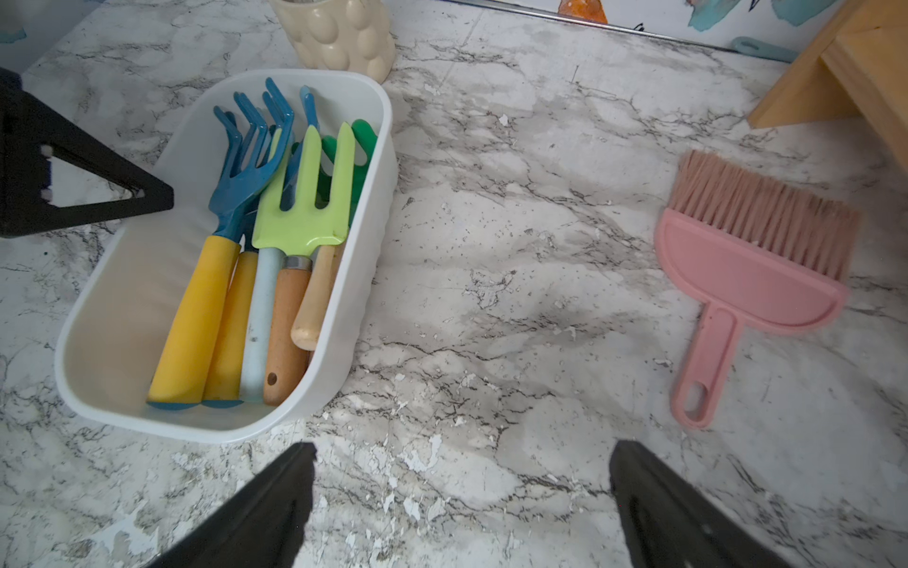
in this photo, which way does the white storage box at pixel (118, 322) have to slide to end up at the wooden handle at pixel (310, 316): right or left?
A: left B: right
B
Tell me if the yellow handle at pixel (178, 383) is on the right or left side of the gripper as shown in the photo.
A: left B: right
A
